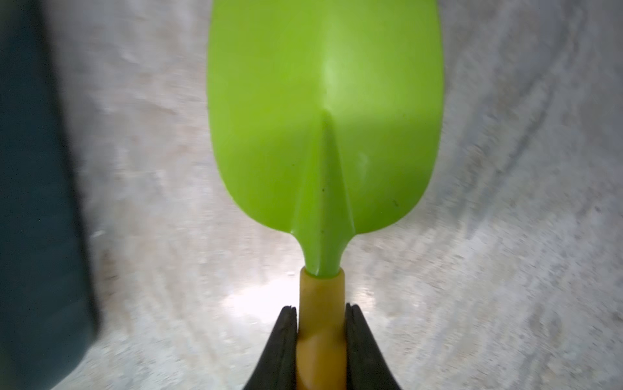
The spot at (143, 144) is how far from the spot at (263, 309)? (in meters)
Around 0.15 m.
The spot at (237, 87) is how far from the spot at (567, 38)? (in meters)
Around 0.18 m.
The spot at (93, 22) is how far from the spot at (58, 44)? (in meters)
Around 0.04 m.
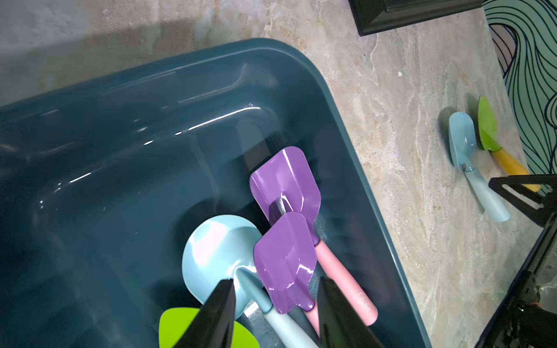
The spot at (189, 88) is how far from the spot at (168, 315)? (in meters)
Around 0.16 m.
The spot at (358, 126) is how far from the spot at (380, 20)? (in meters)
Around 0.14 m.
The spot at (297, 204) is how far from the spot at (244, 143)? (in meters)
Around 0.08 m.
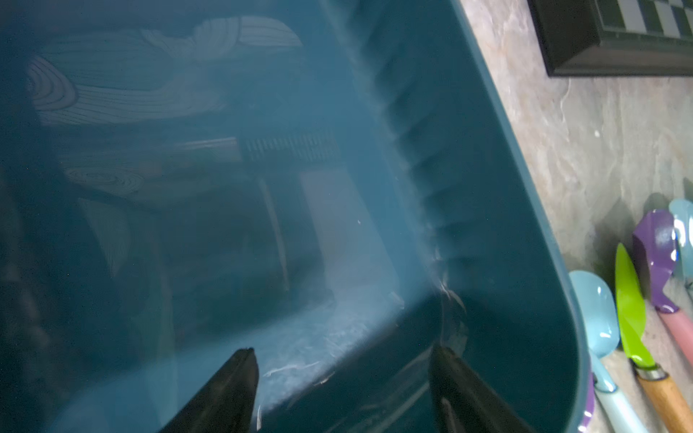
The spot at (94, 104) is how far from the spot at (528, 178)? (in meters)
Around 0.21 m.
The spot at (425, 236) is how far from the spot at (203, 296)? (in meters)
Around 0.14 m.
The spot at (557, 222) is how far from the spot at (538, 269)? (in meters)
Around 0.14 m.
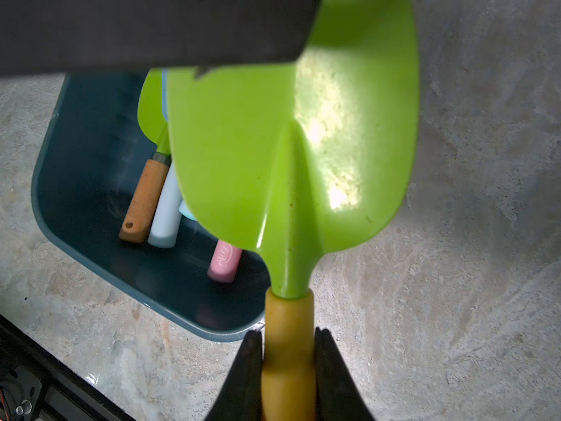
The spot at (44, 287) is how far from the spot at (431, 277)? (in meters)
Around 0.44 m.
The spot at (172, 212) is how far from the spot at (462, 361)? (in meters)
Around 0.29 m.
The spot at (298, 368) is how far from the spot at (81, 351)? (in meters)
Around 0.34 m.
